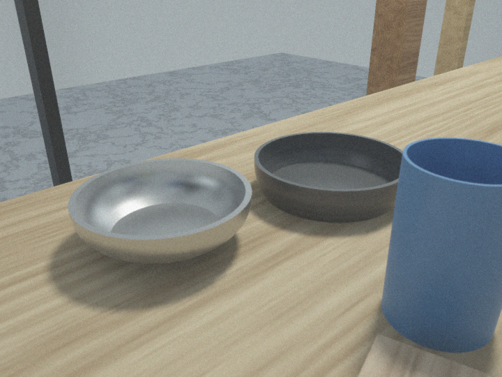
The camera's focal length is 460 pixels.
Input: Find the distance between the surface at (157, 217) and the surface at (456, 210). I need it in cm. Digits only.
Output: 15.5
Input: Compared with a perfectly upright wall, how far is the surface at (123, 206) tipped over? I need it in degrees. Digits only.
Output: 55
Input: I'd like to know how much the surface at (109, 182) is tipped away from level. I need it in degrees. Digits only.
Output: 82
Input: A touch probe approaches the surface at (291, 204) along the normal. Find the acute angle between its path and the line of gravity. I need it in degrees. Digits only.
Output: 73
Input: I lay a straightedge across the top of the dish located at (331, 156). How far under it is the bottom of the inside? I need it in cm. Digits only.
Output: 2.0
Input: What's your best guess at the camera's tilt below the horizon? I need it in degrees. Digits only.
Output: 26
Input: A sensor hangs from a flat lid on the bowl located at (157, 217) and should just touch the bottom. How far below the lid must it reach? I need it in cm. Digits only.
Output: 2.1
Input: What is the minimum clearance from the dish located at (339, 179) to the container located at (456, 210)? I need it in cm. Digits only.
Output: 4.8
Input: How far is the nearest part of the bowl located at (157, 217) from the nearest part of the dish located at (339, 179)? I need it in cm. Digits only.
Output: 1.7
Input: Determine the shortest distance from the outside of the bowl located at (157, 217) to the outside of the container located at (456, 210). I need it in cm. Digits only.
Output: 6.7
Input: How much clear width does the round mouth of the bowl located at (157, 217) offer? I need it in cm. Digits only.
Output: 8.3
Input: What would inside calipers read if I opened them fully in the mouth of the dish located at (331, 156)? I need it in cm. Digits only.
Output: 9.0
